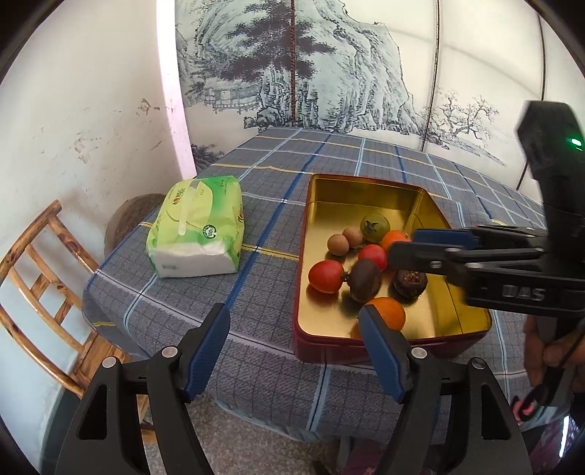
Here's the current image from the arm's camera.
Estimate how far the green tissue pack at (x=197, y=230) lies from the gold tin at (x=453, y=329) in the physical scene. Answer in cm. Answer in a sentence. The distance separating the gold tin at (x=453, y=329) and the green tissue pack at (x=197, y=230) is roughly 28.7 centimeters.
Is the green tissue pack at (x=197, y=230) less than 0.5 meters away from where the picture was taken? yes
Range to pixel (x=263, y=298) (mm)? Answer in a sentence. From the lens, pixel (x=263, y=298) is about 216 millimeters away.
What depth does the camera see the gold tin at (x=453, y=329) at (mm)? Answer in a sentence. The camera is separated from the gold tin at (x=453, y=329) by 180 millimeters.
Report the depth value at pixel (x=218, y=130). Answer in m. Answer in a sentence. In camera coordinates, pixel (x=218, y=130) has a depth of 0.820 meters.
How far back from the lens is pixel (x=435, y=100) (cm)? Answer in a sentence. Pixel (x=435, y=100) has a depth from the camera of 54.3 centimeters.
